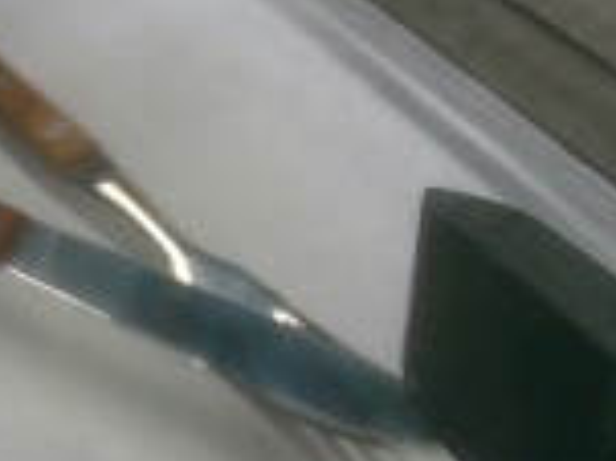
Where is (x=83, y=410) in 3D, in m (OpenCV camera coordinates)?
(-0.050, 0.041, 0.197)

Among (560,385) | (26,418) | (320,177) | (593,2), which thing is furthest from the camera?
(593,2)

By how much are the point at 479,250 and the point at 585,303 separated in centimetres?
1.3

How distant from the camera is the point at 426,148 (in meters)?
0.251

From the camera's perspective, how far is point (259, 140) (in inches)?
9.73

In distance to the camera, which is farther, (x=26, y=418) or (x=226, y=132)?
(x=226, y=132)

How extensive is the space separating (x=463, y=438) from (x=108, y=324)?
0.128 meters

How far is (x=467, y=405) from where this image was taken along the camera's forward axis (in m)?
0.096

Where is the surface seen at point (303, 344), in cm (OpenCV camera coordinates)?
(-0.2, 2.4, 19.0)

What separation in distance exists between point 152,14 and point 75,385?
0.416ft

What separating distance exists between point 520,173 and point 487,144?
0.038 ft

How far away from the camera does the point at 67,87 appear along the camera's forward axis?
0.252 m

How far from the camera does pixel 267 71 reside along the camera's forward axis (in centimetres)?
26.2

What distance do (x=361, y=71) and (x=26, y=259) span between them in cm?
12.1

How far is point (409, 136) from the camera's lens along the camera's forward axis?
25.3 cm

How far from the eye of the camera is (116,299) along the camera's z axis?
188 millimetres

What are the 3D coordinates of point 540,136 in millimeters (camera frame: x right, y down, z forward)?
(59, -25, 256)

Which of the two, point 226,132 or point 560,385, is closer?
point 560,385

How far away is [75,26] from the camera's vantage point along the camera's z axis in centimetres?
26.7

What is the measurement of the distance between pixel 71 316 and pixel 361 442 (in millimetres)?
72

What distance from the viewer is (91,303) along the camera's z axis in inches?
7.40

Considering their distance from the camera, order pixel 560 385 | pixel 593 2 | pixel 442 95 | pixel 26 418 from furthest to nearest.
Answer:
pixel 593 2, pixel 442 95, pixel 26 418, pixel 560 385
